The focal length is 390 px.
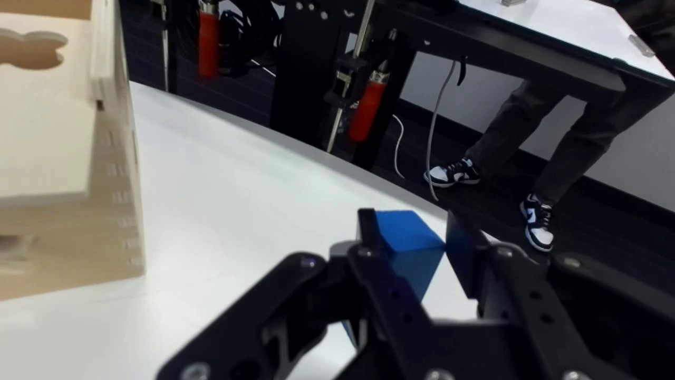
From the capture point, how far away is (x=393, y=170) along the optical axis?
1.617 meters

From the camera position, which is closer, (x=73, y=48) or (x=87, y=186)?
(x=87, y=186)

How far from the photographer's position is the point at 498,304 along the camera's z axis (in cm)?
10.7

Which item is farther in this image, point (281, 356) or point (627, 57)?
point (627, 57)

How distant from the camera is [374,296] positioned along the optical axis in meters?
0.095

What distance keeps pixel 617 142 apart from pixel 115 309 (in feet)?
6.534

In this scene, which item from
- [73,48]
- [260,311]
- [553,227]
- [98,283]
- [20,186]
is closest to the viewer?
[260,311]

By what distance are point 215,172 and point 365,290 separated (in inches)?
10.05

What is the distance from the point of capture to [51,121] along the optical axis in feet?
0.467

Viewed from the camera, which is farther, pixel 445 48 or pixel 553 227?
pixel 553 227

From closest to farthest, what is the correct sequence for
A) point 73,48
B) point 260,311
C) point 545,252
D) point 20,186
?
point 260,311 < point 20,186 < point 73,48 < point 545,252

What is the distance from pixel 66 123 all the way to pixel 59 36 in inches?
2.86

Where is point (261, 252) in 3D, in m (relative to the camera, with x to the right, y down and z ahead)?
(-0.057, 0.044, 0.279)

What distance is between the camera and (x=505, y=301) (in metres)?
0.099

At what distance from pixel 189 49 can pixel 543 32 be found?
443mm

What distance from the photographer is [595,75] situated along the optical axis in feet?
1.003

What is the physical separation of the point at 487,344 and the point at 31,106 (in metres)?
0.173

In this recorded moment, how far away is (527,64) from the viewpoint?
300 mm

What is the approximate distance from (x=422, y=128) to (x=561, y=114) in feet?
1.976

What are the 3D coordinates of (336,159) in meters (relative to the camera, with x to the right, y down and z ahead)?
(-0.004, -0.031, 0.382)

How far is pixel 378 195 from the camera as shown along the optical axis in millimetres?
359

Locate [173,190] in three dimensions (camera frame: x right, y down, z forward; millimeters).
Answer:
(-129, -1, 300)

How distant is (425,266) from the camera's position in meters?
0.164
